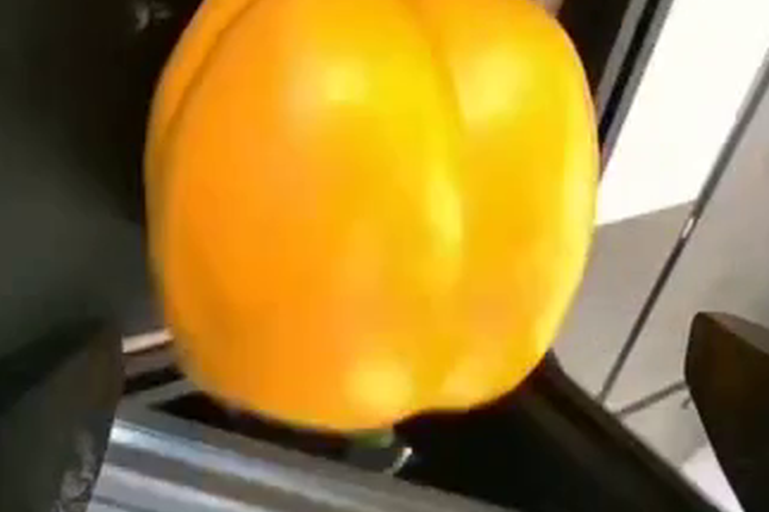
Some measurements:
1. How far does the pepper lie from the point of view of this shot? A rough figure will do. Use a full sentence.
The estimated depth of the pepper from the camera is 4 inches.
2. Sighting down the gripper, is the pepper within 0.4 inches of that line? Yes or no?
no
